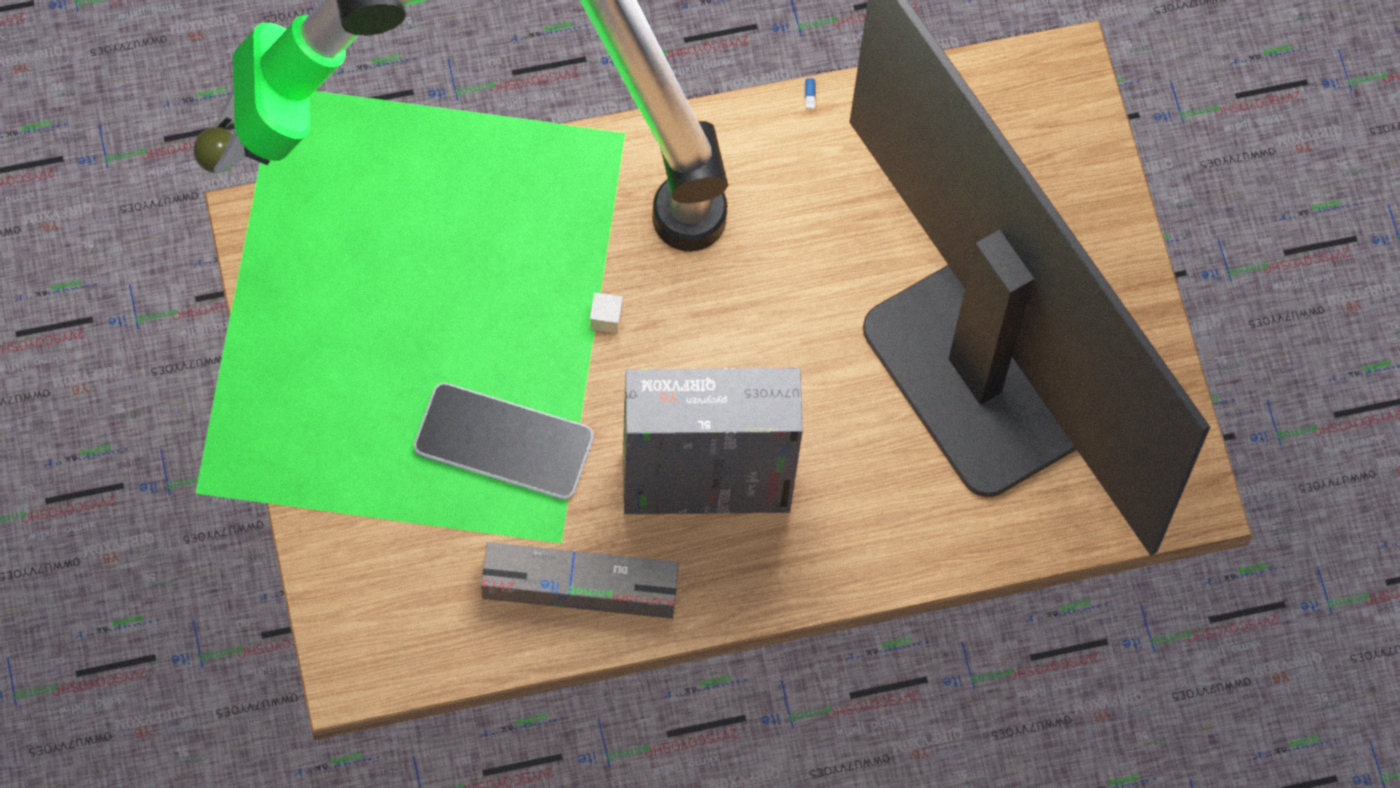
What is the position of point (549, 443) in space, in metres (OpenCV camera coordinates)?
(-0.141, 0.046, 3.615)

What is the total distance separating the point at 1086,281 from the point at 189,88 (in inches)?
69.59

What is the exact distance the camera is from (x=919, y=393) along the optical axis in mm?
3645

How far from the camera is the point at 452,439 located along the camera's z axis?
3614mm

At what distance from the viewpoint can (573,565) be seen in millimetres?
3540

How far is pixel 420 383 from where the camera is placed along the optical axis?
3642 millimetres

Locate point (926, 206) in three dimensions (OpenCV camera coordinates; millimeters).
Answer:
(209, -173, 3572)

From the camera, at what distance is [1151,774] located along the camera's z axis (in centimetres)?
445.9

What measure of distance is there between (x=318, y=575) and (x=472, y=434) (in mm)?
196

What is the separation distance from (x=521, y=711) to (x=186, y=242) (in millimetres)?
717

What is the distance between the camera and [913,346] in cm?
366.2

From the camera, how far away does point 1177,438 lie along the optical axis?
327.7 centimetres

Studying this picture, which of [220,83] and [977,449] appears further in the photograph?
[220,83]

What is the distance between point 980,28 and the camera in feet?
15.78

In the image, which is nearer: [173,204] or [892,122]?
[892,122]

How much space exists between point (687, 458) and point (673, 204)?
0.987ft

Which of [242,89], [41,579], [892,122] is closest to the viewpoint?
[242,89]
